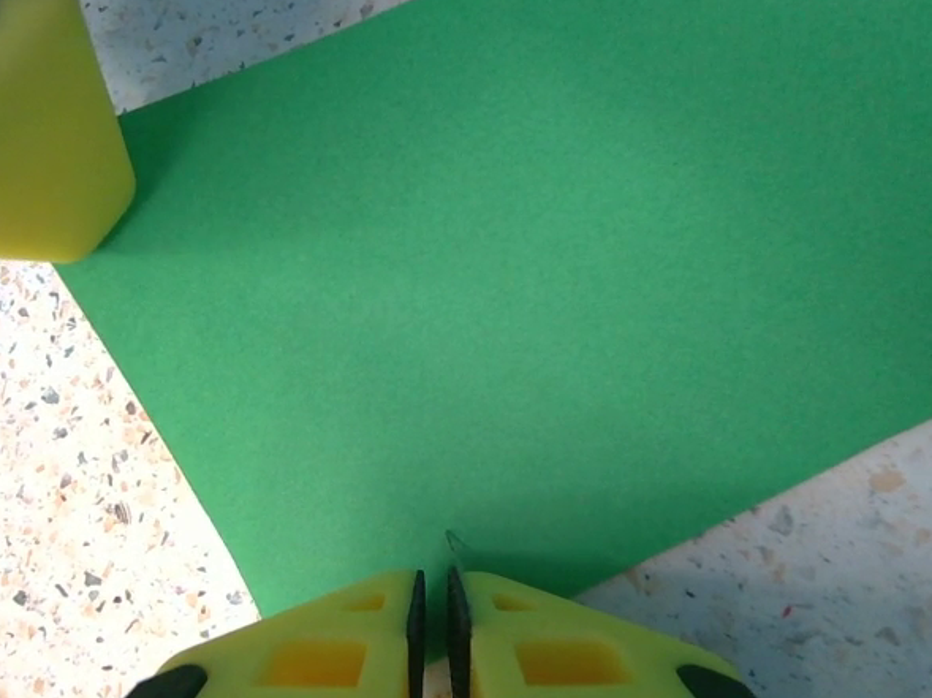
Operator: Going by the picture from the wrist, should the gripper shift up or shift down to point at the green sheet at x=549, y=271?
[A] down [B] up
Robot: [B]
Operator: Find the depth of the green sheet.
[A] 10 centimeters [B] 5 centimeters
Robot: [A]
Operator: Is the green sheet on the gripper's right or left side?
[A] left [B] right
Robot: [B]
